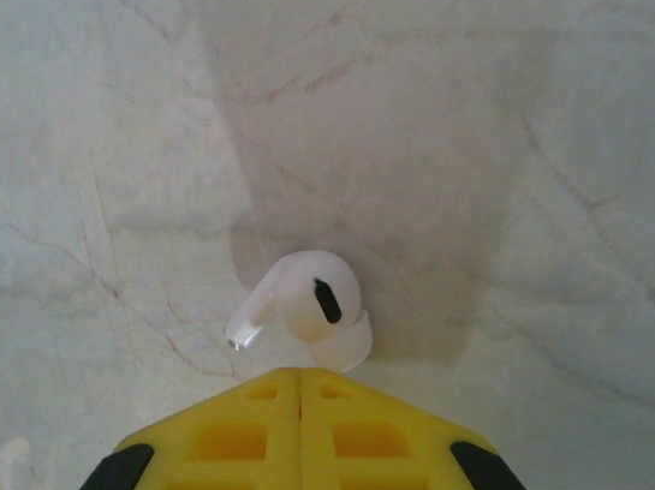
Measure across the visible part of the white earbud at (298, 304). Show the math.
True size ≈ 2.4 cm
Endpoints: (251, 294), (367, 319)
Apparent size = √((367 - 251)² + (319 - 294)²) = 119 px
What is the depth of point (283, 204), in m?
0.09
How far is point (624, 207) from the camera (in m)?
0.07
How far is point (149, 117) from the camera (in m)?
0.11
